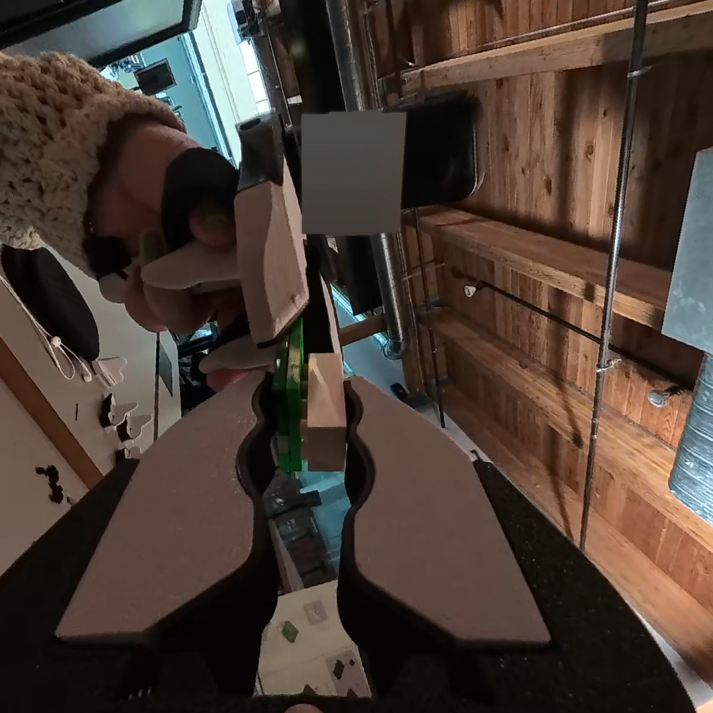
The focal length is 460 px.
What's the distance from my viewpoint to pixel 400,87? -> 4457 millimeters.
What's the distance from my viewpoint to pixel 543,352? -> 4491 millimeters.
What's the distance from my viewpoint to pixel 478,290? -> 5001 millimeters.
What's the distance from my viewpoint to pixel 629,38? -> 2425 millimeters.
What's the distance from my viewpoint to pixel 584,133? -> 3346 millimeters.
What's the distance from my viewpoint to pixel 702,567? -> 3491 millimeters.
